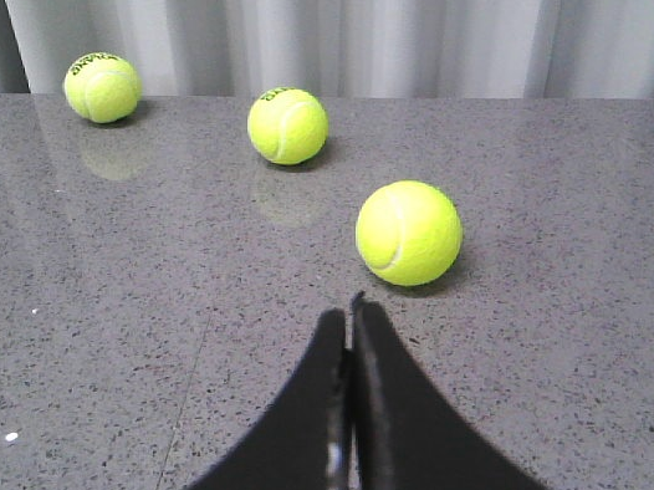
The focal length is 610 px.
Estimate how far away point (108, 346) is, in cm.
35.1
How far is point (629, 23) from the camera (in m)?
0.656
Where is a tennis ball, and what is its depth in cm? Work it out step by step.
Pixel: (408, 231)
Edge pixels: (356, 233), (463, 233)
Apparent size = 463 - 356 = 107 px
True size: about 6.7 cm
Depth = focal length * true size / apparent size = 610 * 6.7 / 107 = 38.2 cm
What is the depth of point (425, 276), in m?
0.374
